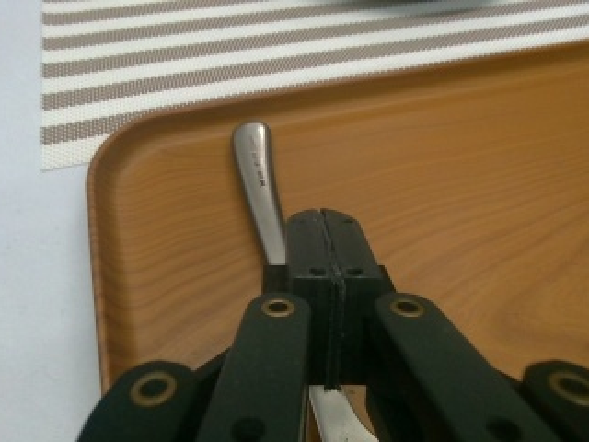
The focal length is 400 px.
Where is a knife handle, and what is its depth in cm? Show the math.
Location: (256, 170)
Endpoints: (246, 196), (275, 192)
Size in pixels = sqrt((275 - 246)^2 + (196 - 192)^2) = 29 px
True size: about 1.1 cm
Depth = focal length * true size / size in pixels = 400 * 1.1 / 29 = 15.2 cm
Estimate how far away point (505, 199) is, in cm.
17.1
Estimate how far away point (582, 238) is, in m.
0.163
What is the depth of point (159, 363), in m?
0.061
